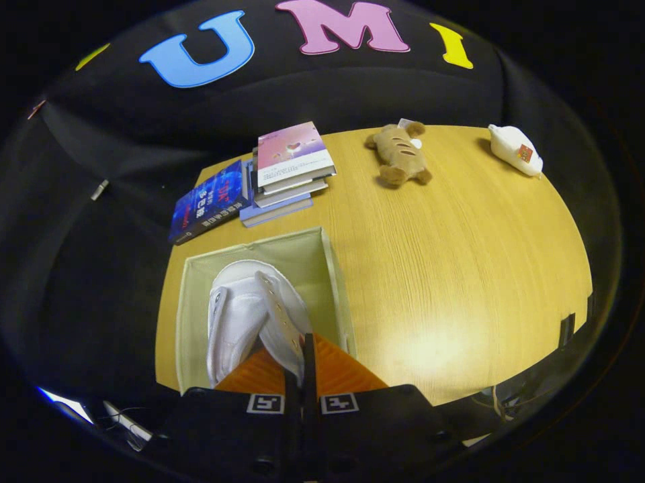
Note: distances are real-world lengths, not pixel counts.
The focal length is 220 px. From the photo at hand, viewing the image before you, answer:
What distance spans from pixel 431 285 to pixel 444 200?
0.213 meters

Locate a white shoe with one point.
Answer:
(242, 308)

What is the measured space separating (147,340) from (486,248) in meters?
1.095

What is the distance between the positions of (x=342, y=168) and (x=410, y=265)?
1.065 feet

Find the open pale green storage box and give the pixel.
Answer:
[336,268]

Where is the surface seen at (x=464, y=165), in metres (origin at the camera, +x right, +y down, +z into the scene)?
(0.374, -0.229, 0.454)

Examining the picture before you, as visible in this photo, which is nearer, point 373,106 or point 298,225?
point 298,225

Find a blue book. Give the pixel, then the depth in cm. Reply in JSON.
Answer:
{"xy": [209, 201], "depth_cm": 47.8}

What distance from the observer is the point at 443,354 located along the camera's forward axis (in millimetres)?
263

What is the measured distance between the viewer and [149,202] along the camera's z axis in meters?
0.716

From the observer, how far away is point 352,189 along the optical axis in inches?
18.98

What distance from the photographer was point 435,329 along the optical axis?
291mm

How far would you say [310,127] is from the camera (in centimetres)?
50.7

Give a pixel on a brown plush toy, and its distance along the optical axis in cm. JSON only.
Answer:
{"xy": [400, 155], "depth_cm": 42.4}

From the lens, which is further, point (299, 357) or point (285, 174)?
point (285, 174)

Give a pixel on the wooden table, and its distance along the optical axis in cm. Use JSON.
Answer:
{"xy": [457, 268], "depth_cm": 33.2}

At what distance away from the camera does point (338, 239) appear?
0.420m

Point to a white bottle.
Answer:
[514,151]

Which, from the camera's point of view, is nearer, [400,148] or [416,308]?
[416,308]

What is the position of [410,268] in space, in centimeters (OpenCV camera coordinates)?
(15.2, 5.2, 35.7)

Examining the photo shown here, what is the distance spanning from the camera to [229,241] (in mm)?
470

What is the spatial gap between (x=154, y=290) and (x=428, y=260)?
0.950 metres

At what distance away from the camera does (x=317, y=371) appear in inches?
3.54
